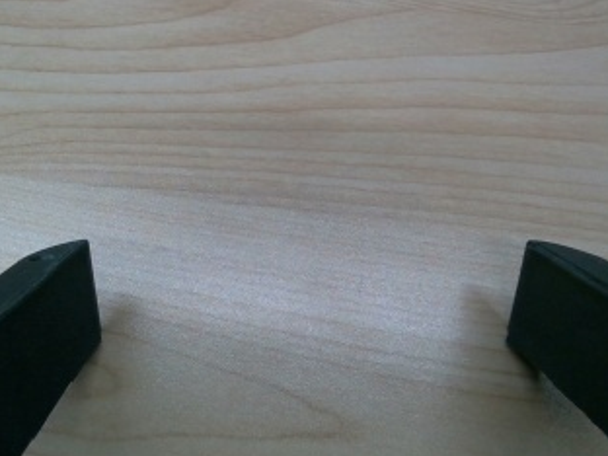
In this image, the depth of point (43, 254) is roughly seven centimetres.
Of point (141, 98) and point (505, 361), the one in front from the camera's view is point (505, 361).
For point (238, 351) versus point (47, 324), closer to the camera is point (47, 324).
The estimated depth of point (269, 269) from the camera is ten centimetres.
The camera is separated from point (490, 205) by twelve centimetres.
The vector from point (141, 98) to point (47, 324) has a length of eight centimetres.
